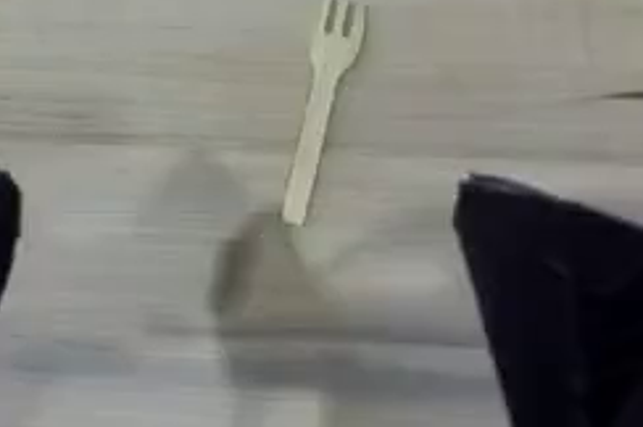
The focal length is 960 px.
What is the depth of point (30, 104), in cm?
47.8
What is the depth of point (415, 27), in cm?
46.7
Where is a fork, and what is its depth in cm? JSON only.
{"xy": [341, 25], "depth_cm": 46.7}
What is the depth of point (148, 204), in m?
0.467
